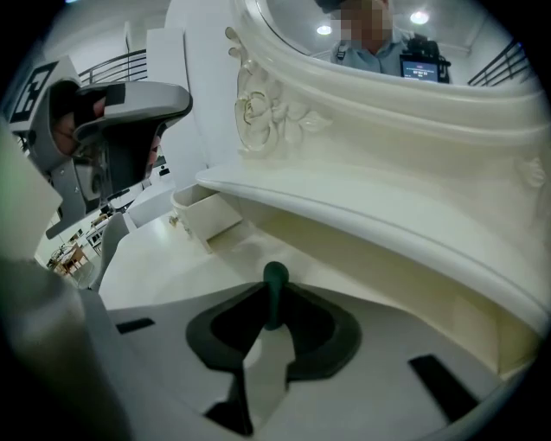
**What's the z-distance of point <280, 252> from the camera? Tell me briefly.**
16.1cm.

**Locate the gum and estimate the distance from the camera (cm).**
This photo doesn't show any gum.

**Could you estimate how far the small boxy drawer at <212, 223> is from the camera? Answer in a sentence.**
The depth is 17.5cm.

